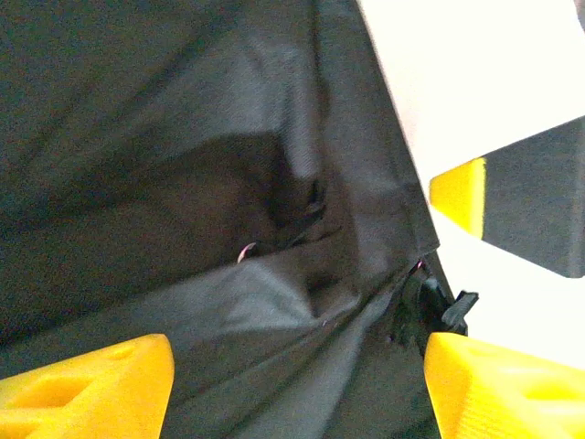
Input: Farther one, the spot at pixel [316, 372] or the spot at pixel [566, 112]? Tell me briefly.
Output: It's the spot at pixel [566, 112].
Input: Farther one, the spot at pixel [409, 312] or the spot at pixel [472, 98]? Tell me briefly.
Output: It's the spot at pixel [472, 98].
Input: Farther one, the spot at pixel [547, 71] or the spot at pixel [554, 395]? Tell me briefly.
Output: It's the spot at pixel [547, 71].
Input: How far is the spot at pixel [171, 48] from me, looking through this camera? Tell me briefly.
Output: The camera is 16.2 cm from the spot at pixel [171, 48].
Input: How far is the spot at pixel [409, 312] away from the spot at pixel [171, 48]? Tell me briefly.
Output: It's about 19.2 cm.
Input: How far apart are the spot at pixel [554, 395] and the spot at pixel [316, 372] in real space, point to point? Tell me briefly.
Output: About 14.6 cm.
